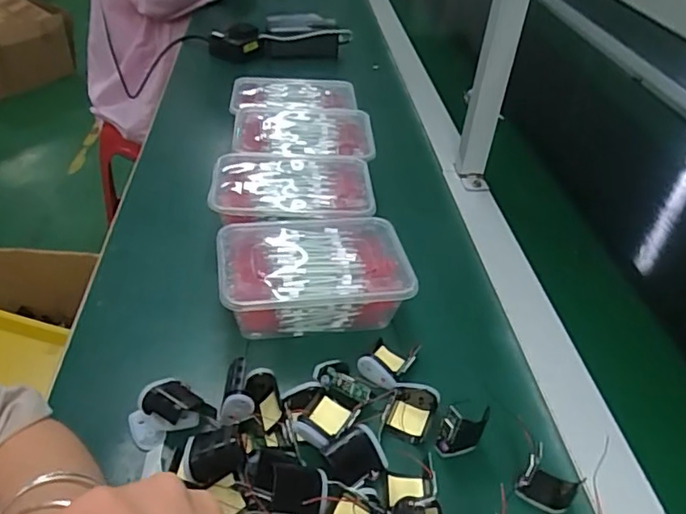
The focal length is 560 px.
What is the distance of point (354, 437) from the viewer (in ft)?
1.296

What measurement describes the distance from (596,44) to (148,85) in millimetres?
908

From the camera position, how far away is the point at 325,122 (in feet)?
2.304

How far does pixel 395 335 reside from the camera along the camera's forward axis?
1.662 ft

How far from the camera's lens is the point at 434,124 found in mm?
1192

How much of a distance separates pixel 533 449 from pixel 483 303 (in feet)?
0.639

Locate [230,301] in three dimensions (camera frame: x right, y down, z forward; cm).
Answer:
(-8.9, 3.6, 44.3)

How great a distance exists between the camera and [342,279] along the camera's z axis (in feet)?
1.587

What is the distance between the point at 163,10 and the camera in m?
1.139

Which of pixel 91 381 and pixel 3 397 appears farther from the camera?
pixel 91 381

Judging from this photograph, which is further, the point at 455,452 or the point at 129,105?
the point at 129,105

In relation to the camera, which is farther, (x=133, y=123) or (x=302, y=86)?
(x=133, y=123)

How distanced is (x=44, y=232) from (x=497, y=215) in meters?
1.792

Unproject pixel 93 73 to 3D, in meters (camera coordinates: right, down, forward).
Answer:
(-0.584, -0.428, 1.308)

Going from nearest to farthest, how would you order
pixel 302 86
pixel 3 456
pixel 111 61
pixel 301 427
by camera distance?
pixel 3 456, pixel 301 427, pixel 302 86, pixel 111 61

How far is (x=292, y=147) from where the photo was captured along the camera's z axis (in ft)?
2.108

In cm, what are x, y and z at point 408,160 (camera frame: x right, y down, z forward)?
(10.7, -15.8, 93.9)

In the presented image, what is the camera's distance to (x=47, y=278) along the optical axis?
1.088 m

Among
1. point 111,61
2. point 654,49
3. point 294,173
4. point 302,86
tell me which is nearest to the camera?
point 294,173

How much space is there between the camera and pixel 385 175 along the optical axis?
1.006m

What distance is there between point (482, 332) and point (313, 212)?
0.198m

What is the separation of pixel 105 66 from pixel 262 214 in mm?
937

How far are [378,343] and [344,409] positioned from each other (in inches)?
3.24
